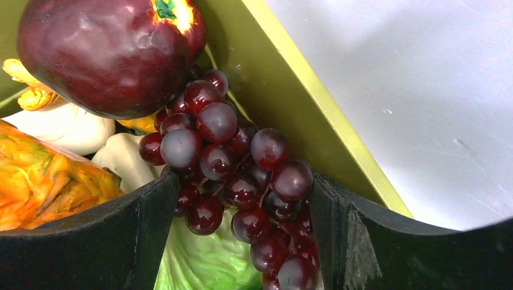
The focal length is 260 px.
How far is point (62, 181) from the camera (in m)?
0.097
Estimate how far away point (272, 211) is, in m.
0.139
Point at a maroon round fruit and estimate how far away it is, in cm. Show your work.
Location: (150, 141)
Opposite edges: (149, 134), (153, 164)
Span in pixels = sqrt((153 - 149)^2 + (164 - 134)^2) = 30 px
Physical span: about 1.7 cm
Depth = focal length * physical span / span in pixels = 260 * 1.7 / 30 = 14.7 cm
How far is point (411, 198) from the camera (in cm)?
21.9
